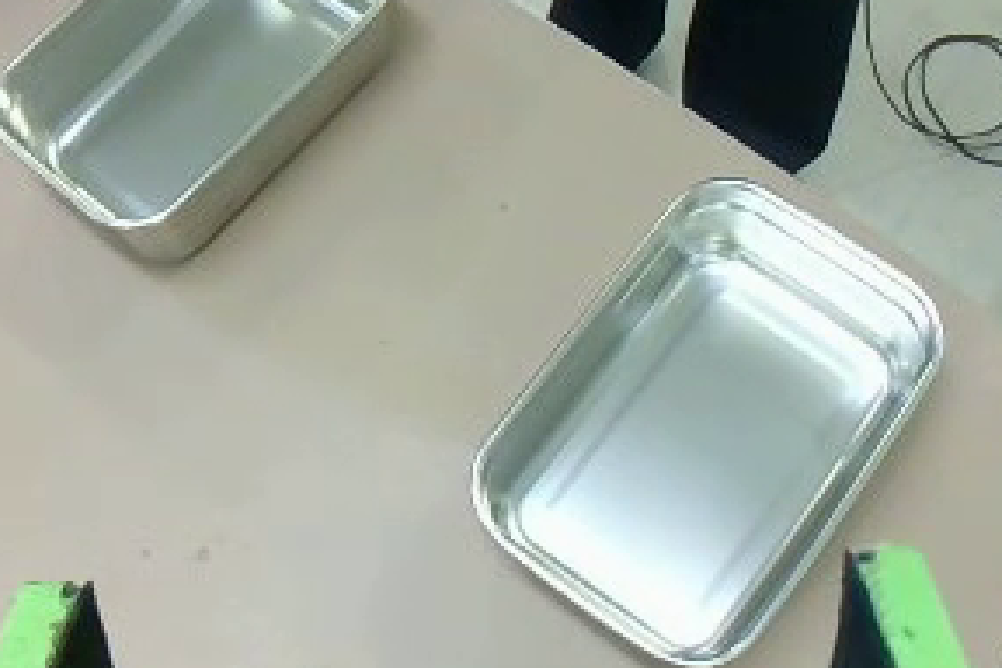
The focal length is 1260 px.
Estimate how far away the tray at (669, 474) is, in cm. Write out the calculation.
Actual span ≈ 13.6 cm
Edges: (583, 323), (839, 515)
Span in the image = sqrt((839 - 583)^2 + (515 - 323)^2) = 320 px
Distance from the camera = focal length * actual span / span in the image = 1260 * 13.6 / 320 = 53.5 cm
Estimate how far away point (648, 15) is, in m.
1.47
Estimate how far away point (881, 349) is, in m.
0.52
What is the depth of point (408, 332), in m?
0.56
